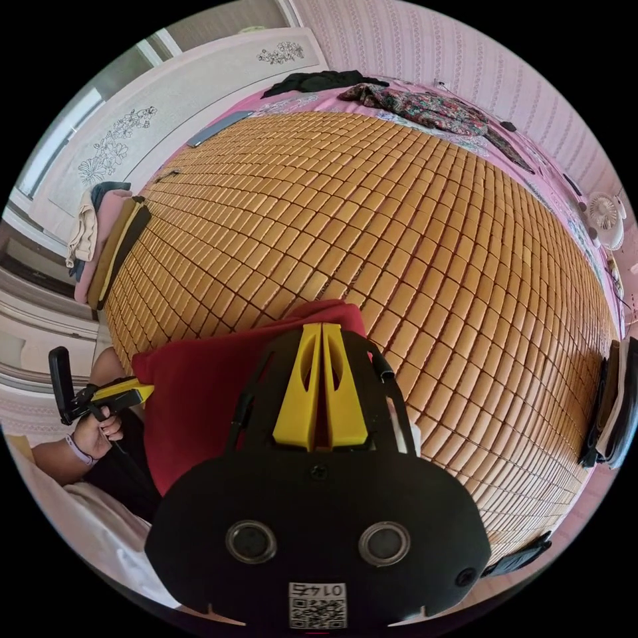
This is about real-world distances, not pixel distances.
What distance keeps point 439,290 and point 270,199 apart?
297 mm

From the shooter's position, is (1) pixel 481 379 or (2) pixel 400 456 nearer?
(2) pixel 400 456

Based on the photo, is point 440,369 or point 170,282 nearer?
point 440,369

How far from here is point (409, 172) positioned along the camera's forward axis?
24.1 centimetres

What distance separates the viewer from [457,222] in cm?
21.0

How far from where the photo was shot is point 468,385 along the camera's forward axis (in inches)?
6.81

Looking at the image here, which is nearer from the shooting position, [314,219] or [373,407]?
[373,407]

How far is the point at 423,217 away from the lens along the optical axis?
0.221 meters

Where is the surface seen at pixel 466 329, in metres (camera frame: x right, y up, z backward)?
(0.184, -0.005, -0.186)

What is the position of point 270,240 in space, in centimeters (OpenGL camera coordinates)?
(-6.9, 12.3, -24.9)

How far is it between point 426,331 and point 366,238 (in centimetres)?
14.2

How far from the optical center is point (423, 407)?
17.8cm

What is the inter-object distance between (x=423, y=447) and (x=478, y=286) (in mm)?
218

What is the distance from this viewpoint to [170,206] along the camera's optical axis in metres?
0.349

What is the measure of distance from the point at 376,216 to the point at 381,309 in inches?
5.47

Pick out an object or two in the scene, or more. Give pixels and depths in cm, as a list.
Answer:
- mat (399,233): 22.2 cm

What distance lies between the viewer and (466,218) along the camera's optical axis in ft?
0.686

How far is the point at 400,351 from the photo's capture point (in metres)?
0.195
